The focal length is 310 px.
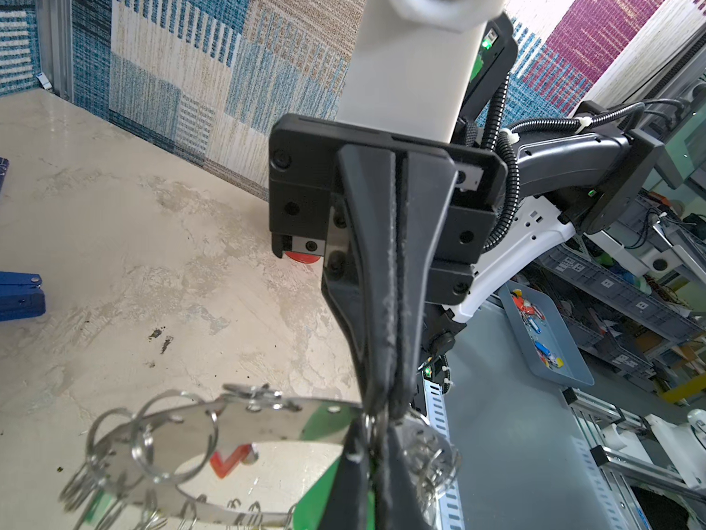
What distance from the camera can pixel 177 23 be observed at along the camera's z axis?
56.4 centimetres

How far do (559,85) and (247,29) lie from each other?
1.921 feet

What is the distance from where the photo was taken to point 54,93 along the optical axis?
2.085 feet

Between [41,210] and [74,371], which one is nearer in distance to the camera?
[74,371]

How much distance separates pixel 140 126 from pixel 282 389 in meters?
0.620

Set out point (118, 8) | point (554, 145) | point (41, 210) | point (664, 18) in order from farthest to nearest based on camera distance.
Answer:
point (118, 8) > point (664, 18) > point (41, 210) > point (554, 145)

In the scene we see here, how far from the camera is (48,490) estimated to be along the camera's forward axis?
0.919 feet

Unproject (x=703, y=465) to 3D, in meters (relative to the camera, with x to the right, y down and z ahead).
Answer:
(0.810, 0.431, 0.695)

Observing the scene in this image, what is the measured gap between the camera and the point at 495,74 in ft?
0.637

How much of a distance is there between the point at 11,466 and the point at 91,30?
67.1 cm

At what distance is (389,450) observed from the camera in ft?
0.256

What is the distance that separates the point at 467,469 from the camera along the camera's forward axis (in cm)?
47.6

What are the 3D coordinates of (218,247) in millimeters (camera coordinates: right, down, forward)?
(-226, -29, 541)

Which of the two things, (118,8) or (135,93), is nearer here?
(118,8)

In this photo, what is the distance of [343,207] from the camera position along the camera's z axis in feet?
0.374

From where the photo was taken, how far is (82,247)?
1.415 ft

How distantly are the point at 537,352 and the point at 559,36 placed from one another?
61.5cm
